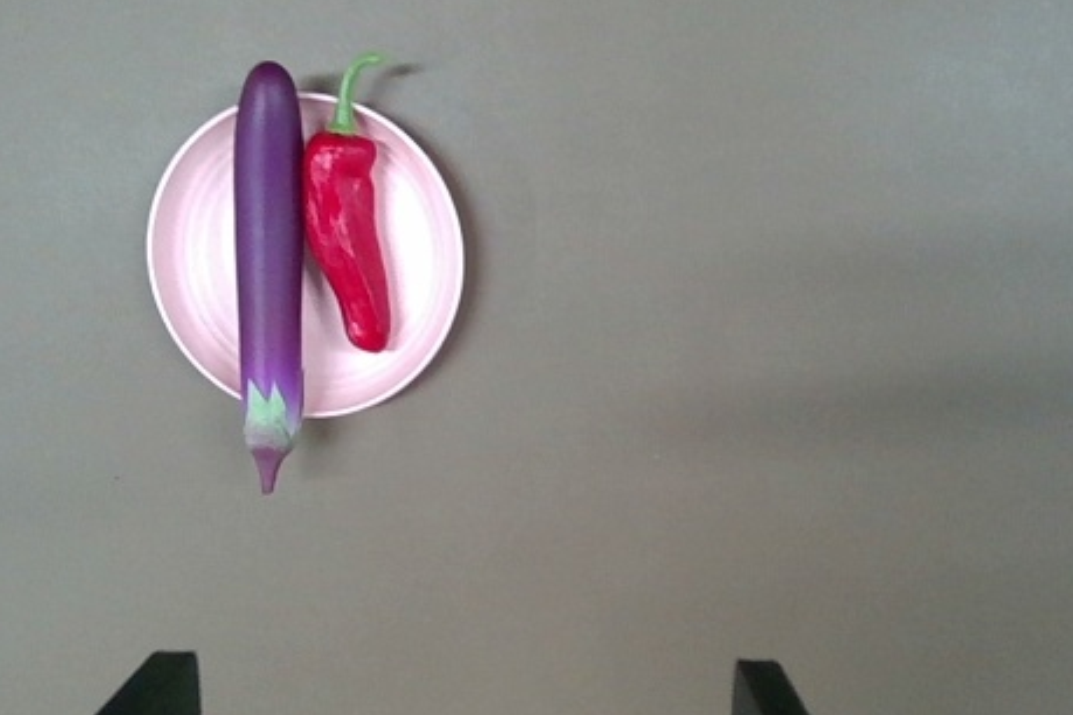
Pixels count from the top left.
Jaw opening for the purple eggplant?
A. 2cm
B. 8cm
C. 4cm
C
How long is the purple eggplant in reality?
A. 25cm
B. 36cm
A
Give me the range from the camera to the pink plate.
A. 85cm
B. 58cm
B
